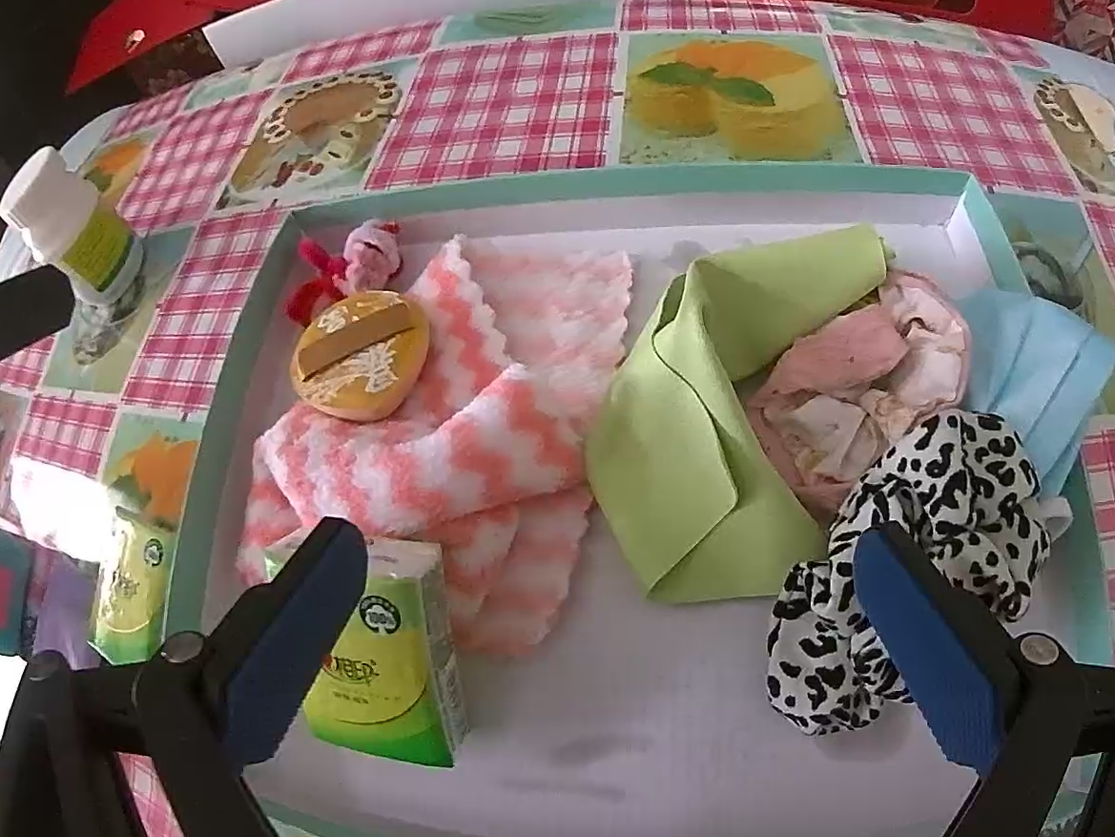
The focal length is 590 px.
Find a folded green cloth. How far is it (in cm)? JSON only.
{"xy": [691, 432], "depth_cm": 14.9}
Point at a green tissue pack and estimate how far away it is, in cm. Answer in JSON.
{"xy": [376, 661], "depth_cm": 12.3}
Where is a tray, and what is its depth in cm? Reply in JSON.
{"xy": [280, 289], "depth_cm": 22.3}
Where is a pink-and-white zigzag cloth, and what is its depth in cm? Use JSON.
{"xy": [490, 404], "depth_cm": 15.6}
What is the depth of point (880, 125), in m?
0.255
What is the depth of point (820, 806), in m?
0.122
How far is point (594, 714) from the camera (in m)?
0.146
